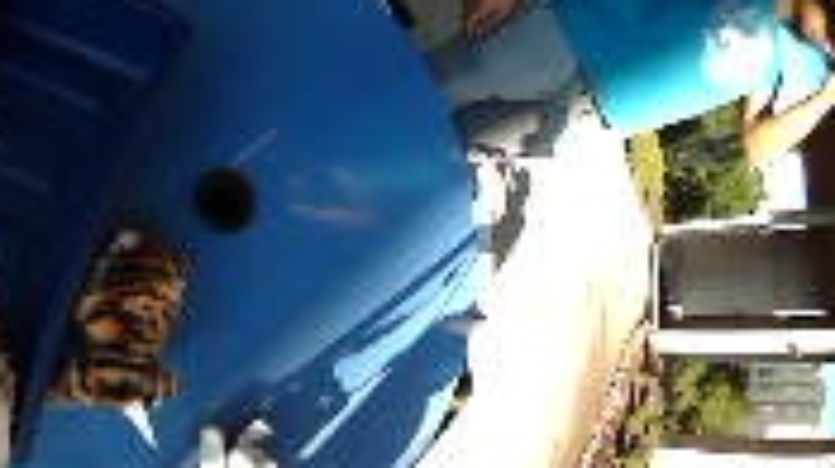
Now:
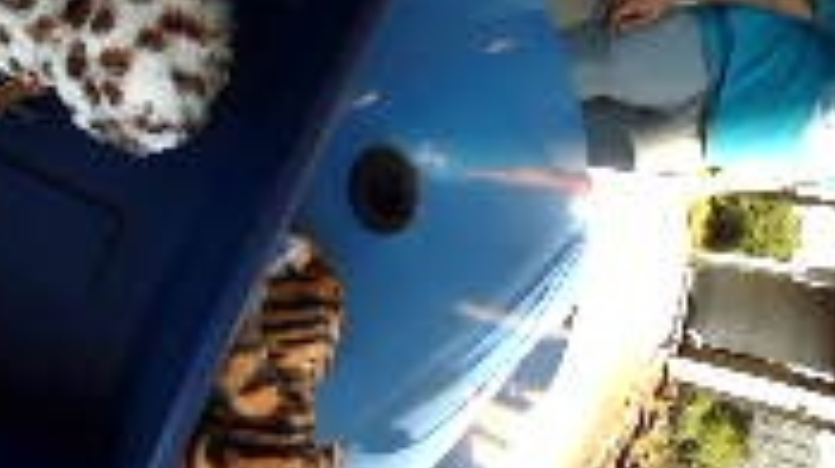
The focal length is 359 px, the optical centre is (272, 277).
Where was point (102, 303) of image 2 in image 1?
[22, 292]
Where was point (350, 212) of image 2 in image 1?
[195, 219]
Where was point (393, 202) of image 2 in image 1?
[234, 207]
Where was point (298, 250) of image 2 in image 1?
[129, 237]
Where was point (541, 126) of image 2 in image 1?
[392, 128]
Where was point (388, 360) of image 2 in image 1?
[253, 330]
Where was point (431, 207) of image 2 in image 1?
[273, 207]
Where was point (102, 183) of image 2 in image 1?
[18, 216]
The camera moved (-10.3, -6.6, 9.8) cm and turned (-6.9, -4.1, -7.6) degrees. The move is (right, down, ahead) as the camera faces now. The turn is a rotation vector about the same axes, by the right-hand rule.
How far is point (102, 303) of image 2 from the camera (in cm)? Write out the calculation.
Same point in image 1: (22, 292)
Lens distortion: too large to triangulate
Depth by eye: about 20.2 cm
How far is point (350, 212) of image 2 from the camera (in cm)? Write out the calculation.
Same point in image 1: (195, 219)
Lens distortion: small
With the camera's turn undone = (195, 219) rotated by (6.9, 4.1, 7.6) degrees = (231, 166)
Disparity in x = 231 - 350 = -119 px
Pixels from centre = 231 - 272 = -41 px
Depth = (focal length * move right - pixels from centre * move ahead) / disparity = (359 * (-10.3) - (-41) * 9.8) / (-119) = (-3697.7 - (-401.8)) / (-119) = -3295.9 / (-119) = 27.7 cm
